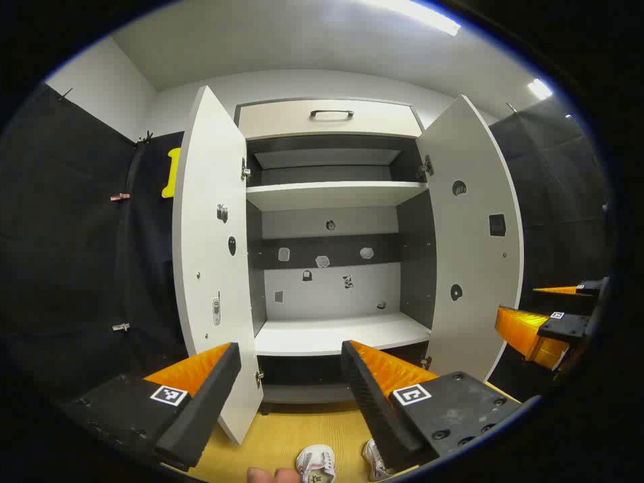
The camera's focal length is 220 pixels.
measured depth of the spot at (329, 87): 107 centimetres
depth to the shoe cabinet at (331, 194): 58 centimetres
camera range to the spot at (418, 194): 58 centimetres
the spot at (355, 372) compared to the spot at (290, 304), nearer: The spot at (355, 372)
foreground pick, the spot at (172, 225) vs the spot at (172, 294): The spot at (172, 225)
